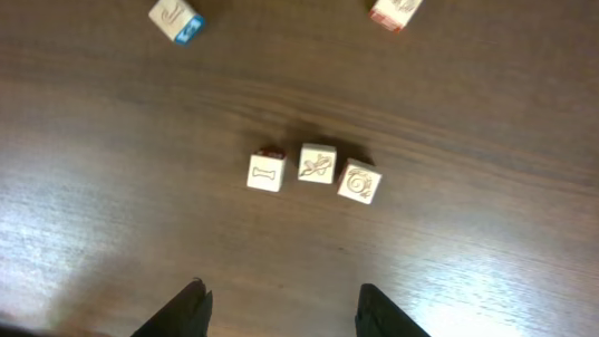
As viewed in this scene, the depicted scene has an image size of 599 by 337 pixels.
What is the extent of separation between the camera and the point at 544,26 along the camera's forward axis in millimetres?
305

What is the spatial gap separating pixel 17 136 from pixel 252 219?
25.1cm

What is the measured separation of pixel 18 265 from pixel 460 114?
480 mm

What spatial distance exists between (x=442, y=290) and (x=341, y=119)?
19.7cm

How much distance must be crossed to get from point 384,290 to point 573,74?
254 millimetres

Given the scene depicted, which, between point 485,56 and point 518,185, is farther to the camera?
point 518,185

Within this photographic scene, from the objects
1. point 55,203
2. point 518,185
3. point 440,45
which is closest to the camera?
point 440,45

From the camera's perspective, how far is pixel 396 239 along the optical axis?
353mm

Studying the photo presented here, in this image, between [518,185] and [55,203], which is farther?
[55,203]

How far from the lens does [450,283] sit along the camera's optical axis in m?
0.361

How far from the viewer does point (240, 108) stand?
12.97 inches

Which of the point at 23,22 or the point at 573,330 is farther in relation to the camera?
the point at 573,330

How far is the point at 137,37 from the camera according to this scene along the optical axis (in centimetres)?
31.9

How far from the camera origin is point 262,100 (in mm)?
327

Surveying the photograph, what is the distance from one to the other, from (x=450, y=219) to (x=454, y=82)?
0.412 feet

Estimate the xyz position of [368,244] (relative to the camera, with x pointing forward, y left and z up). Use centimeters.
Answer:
(35.6, -6.7, -7.4)

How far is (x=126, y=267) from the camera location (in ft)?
1.227

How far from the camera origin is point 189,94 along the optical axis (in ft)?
1.078

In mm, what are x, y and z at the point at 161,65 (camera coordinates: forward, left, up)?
(324, 127, 94)

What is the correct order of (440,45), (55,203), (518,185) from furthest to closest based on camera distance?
(55,203) → (518,185) → (440,45)

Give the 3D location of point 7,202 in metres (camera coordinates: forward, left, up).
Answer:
(0.363, 0.309, -0.036)

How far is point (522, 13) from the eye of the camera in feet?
0.994

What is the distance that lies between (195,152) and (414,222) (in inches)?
8.58
